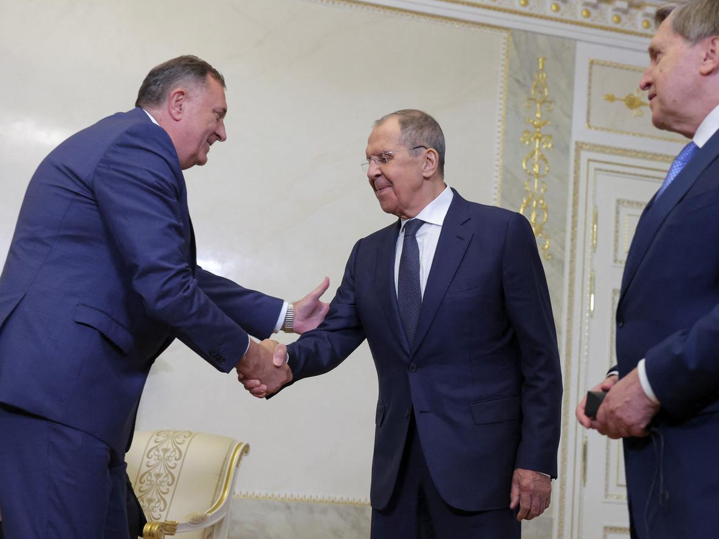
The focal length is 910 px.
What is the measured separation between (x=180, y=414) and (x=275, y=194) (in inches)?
56.6

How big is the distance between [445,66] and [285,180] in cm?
133

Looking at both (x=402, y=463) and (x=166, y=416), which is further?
(x=166, y=416)

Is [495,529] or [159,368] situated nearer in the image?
[495,529]

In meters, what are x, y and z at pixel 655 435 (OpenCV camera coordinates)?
(0.58, 0.32, 1.75)

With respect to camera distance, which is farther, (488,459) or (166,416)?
(166,416)

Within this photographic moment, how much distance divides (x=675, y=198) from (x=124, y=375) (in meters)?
1.49

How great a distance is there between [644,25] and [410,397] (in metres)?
4.50

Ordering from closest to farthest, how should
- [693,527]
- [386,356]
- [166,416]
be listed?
[693,527] → [386,356] → [166,416]

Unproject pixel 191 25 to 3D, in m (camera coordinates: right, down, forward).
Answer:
(-1.04, -1.52, 5.69)

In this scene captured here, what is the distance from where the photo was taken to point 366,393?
5554mm

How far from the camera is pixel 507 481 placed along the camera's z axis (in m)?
2.63

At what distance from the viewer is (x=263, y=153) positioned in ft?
18.6

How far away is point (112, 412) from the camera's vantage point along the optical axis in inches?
95.1

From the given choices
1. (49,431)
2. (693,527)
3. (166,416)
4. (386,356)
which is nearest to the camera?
(693,527)

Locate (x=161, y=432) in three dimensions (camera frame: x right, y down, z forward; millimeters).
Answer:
(-958, 789, 4456)

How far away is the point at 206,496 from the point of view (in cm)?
410

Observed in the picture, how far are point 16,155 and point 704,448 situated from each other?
471cm

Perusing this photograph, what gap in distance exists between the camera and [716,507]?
1604 millimetres

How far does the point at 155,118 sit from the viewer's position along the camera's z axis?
9.35ft

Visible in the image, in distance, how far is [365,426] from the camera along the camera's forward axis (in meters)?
5.52

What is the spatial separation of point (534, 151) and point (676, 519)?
179 inches

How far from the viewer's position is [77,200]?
8.14 feet
